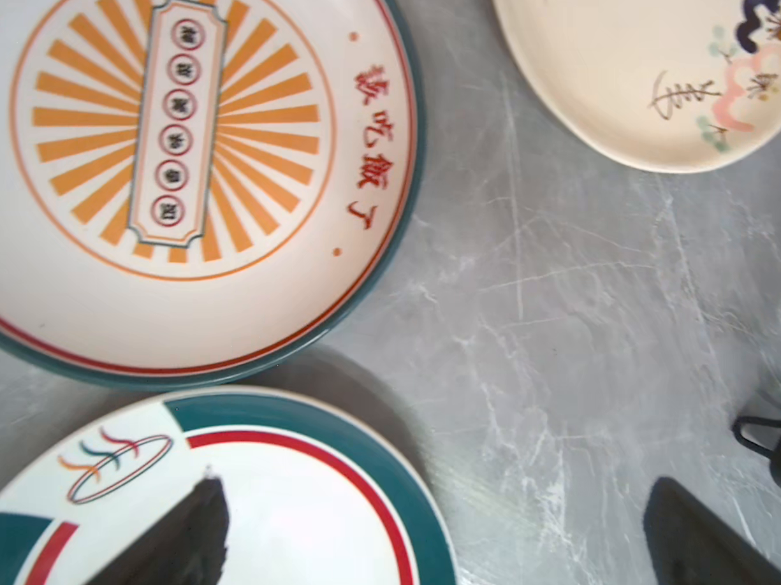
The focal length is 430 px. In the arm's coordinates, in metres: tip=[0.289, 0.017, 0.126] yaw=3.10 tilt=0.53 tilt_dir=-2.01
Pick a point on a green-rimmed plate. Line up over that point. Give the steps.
Green-rimmed plate: at (307, 545)
Spot straight below the gripper: (389, 377)
Offset right in the image: about -0.038 m
Offset up in the image: about -0.070 m
Image right, in the arm's axes = (cos(yaw), sin(yaw)) = (cos(3.10), sin(3.10)) = (-0.999, 0.042)
Image up, in the arm's axes = (-sin(yaw), cos(yaw)) = (-0.042, -0.999)
Move = offset right * image right + offset up * image up = -0.038 * (-0.999, 0.042) + (-0.070) * (-0.042, -0.999) = (0.041, 0.068) m
New position = tip + move = (0.289, 0.017) + (0.041, 0.068) = (0.330, 0.085) m
Distance to move = sqrt(0.041^2 + 0.068^2) = 0.079 m
Lined up already (within 0.02 m)? 0.079 >= 0.02, so no
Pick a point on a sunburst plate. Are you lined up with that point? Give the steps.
Sunburst plate: at (134, 123)
Spot straight below the gripper: (389, 377)
Offset right in the image: about -0.105 m
Offset up in the image: about 0.106 m
Image right, in the arm's axes = (cos(yaw), sin(yaw)) = (cos(3.10), sin(3.10)) = (-0.999, 0.042)
Image up, in the arm's axes = (-sin(yaw), cos(yaw)) = (-0.042, -0.999)
Move = offset right * image right + offset up * image up = -0.105 * (-0.999, 0.042) + 0.106 * (-0.042, -0.999) = (0.100, -0.110) m
New position = tip + move = (0.289, 0.017) + (0.100, -0.110) = (0.389, -0.093) m
Distance to move = sqrt(0.100^2 + (-0.110)^2) = 0.149 m
Lined up (within 0.02 m)? 0.149 >= 0.02, so no
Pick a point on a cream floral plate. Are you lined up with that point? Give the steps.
Cream floral plate: at (657, 18)
Spot straight below the gripper: (389, 377)
Offset right in the image: about 0.139 m
Offset up in the image: about 0.173 m
Image right, in the arm's axes = (cos(yaw), sin(yaw)) = (cos(3.10), sin(3.10)) = (-0.999, 0.042)
Image up, in the arm's axes = (-sin(yaw), cos(yaw)) = (-0.042, -0.999)
Move = offset right * image right + offset up * image up = 0.139 * (-0.999, 0.042) + 0.173 * (-0.042, -0.999) = (-0.146, -0.167) m
New position = tip + move = (0.289, 0.017) + (-0.146, -0.167) = (0.143, -0.150) m
Distance to move = sqrt((-0.146)^2 + (-0.167)^2) = 0.222 m
Lined up (within 0.02 m)? 0.222 >= 0.02, so no
